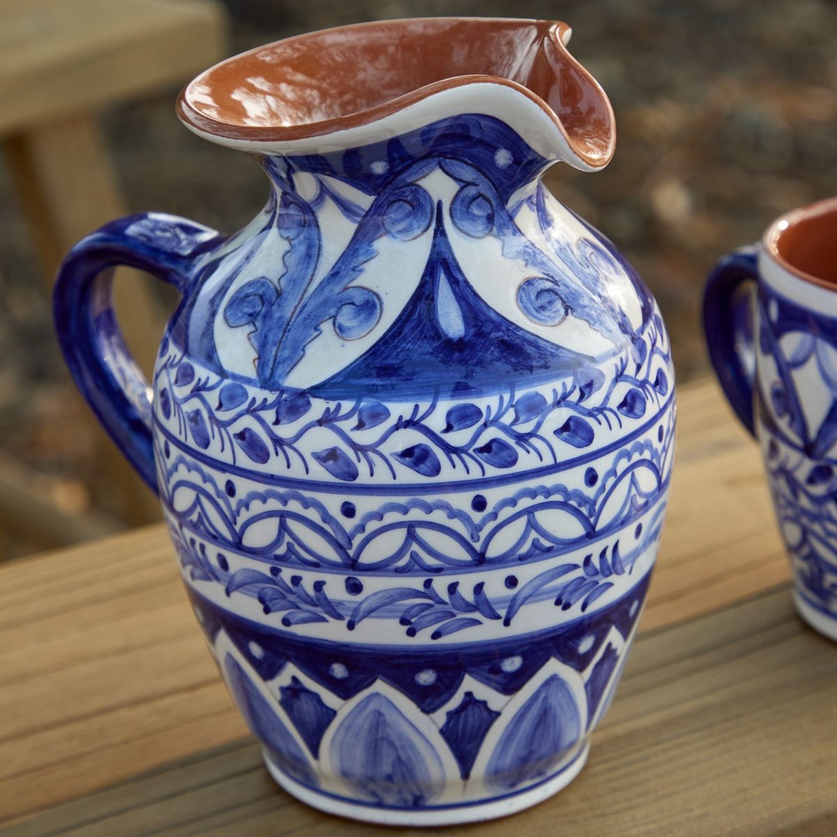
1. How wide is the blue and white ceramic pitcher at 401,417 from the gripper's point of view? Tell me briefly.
15.3 cm wide.
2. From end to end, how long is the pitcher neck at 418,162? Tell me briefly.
Around 7.7 cm long.
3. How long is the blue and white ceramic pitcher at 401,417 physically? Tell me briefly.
About 21.9 cm, I think.
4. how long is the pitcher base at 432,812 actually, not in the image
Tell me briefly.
It's about 9.0 cm long.
